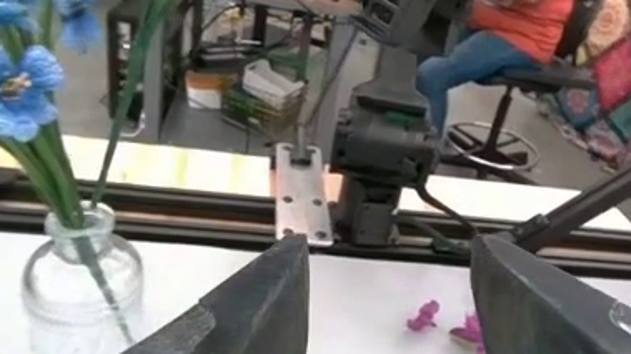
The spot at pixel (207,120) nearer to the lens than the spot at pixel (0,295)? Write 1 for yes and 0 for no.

0

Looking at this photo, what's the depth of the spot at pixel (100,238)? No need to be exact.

29 centimeters

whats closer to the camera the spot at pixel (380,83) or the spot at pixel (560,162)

the spot at pixel (380,83)

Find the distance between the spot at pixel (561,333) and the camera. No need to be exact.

7 centimeters

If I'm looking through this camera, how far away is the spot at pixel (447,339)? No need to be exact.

43 centimeters

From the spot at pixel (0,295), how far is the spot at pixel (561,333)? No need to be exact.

43 centimeters

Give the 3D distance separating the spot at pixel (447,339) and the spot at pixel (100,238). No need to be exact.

28 centimeters

